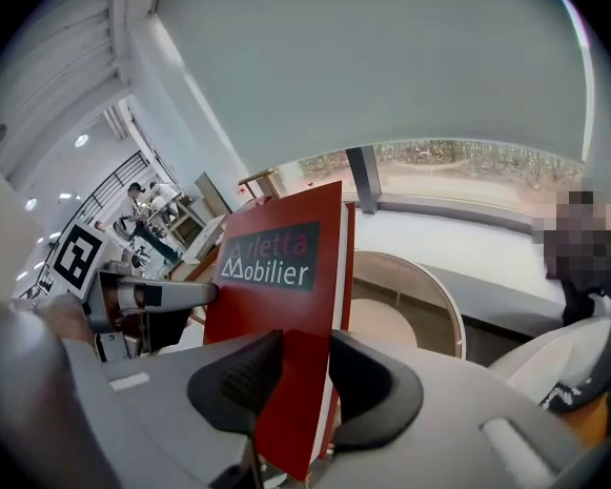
Give the 3D distance separating the surface at (364,194) and the book seen at (275,283).
[A] 0.124m
[B] 0.225m
[C] 0.405m
[D] 0.732m
-> D
Estimate the camera's range to the surface at (364,194).
[A] 0.729m
[B] 1.808m
[C] 1.148m
[D] 2.847m
-> A
How far away from the viewer does the book seen at (275,283) sit?
[A] 0.507m
[B] 0.202m
[C] 0.320m
[D] 0.128m
-> D
Estimate, in the real 3D scene, the distance from the surface at (258,150) to the surface at (291,301).
[A] 0.579m
[B] 1.064m
[C] 1.955m
[D] 0.315m
-> B
I want to know how far the surface at (386,190) is from the camera.
[A] 0.164m
[B] 1.709m
[C] 0.358m
[D] 0.782m
-> D
Determine the distance from the surface at (386,190) to the surface at (365,248).
[A] 0.182m
[B] 0.263m
[C] 0.381m
[D] 0.126m
-> C
Work out how far the surface at (365,248) is from the camera's viewpoint.
[A] 1.246m
[B] 0.650m
[C] 0.339m
-> B
Estimate how far from the lens the surface at (291,301) is.
[A] 0.012m
[B] 0.118m
[C] 0.026m
[D] 0.055m
-> B
